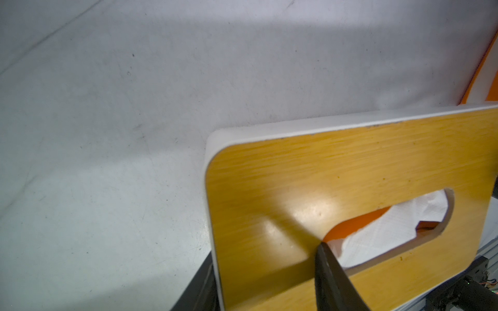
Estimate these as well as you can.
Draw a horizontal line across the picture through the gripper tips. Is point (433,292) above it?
No

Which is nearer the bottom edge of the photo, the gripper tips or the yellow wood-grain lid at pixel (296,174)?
The gripper tips

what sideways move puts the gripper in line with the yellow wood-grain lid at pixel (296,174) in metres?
0.016 metres right

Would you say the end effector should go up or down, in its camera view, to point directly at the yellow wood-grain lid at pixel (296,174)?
Up

